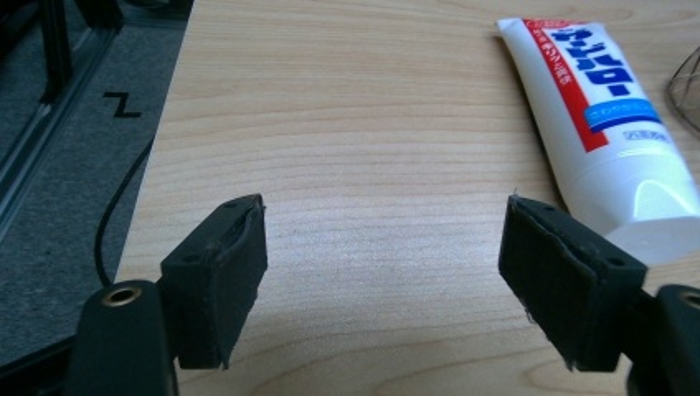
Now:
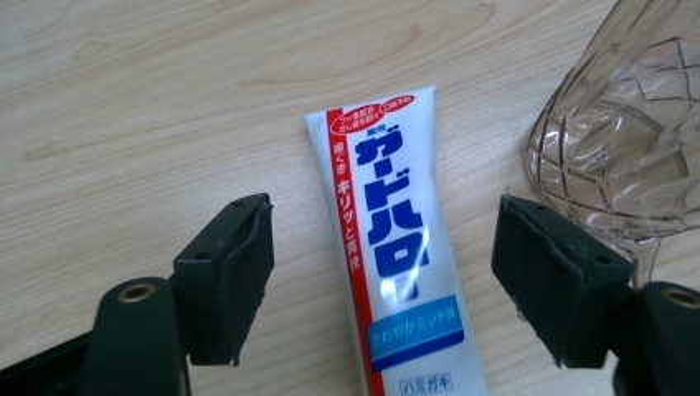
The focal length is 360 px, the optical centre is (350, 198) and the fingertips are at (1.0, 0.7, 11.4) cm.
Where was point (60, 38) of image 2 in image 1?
out of view
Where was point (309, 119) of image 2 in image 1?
[501, 22]
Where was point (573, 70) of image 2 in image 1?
out of view
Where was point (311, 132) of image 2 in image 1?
[503, 29]
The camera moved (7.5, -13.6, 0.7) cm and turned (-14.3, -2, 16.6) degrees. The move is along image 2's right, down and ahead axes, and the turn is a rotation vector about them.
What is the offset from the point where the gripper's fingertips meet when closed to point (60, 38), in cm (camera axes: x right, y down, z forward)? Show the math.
Same point in image 1: out of view, so can't triangulate
Depth by eye: about 20.7 cm
Right of the camera: about -16.9 cm
Down from the camera: about -9.3 cm
Offset = (right, down, depth) - fingertips = (-16.9, -9.3, 20.7) - (1.0, 0.7, 11.4) = (-17.9, -10.0, 9.3) cm
Would closing now pinch that exact spot? no
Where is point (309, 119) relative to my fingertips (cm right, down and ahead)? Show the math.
Same point in image 1: (501, 22)
Lens distortion: small
Without the rotation = (501, 22) rotated by (14.3, 2, -16.6) degrees = (464, -160)
Parallax in y = -160 - 119 = -279 px
Pixels from centre = -160 - 198 = -358 px
Depth = (focal length * move down - pixels from centre * move ahead) / parallax = (360 * (-13.6) - (-358) * 0.7) / (-279) = (-4896 - (-250.6)) / (-279) = -4645.4 / (-279) = 16.7 cm
Right of the camera = (x - centre x) * depth / focal length = (309 - 350) * 16.7 / 360 = -1.9 cm
Down from the camera = (y - centre y) * depth / focal length = (119 - 198) * 16.7 / 360 = -3.7 cm
Offset = (right, down, depth) - fingertips = (-1.9, -3.7, 16.7) - (1.0, 0.7, 11.4) = (-2.9, -4.4, 5.3) cm
Would closing now pinch that exact spot? no
